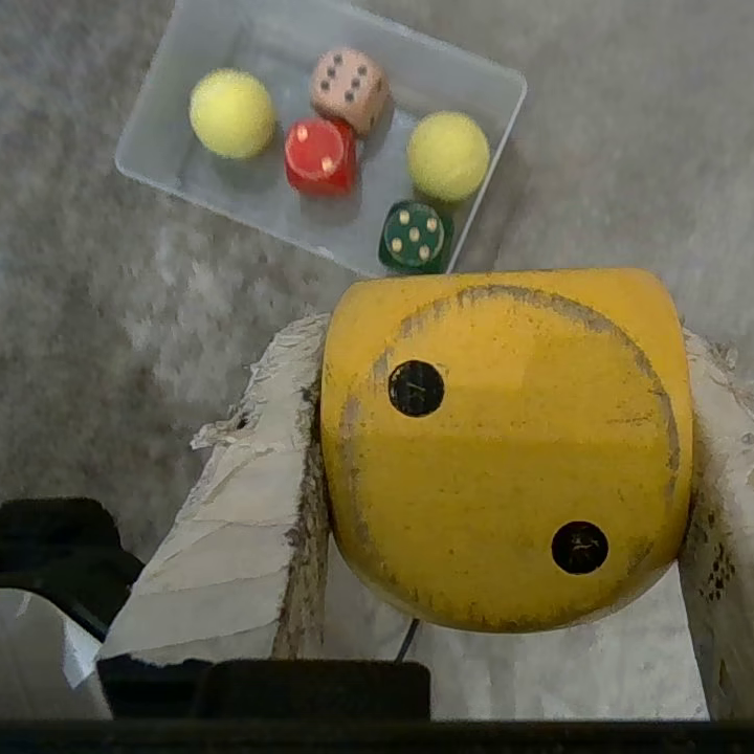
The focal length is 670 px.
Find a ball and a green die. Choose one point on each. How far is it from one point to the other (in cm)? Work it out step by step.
Ball: at (446, 148), depth ≈ 50.2 cm
Green die: at (418, 231), depth ≈ 50.8 cm
Gap in the image plane ≈ 6.5 cm
Depth gap = 50.8 - 50.2 = 0.6 cm
Straight-line distance = √(gap in the image plane² + depth gap²) = √(6.5² + 0.6²) = 6.5 cm
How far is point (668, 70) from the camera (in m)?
0.551
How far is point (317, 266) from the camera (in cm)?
56.5
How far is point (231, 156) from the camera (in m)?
0.534
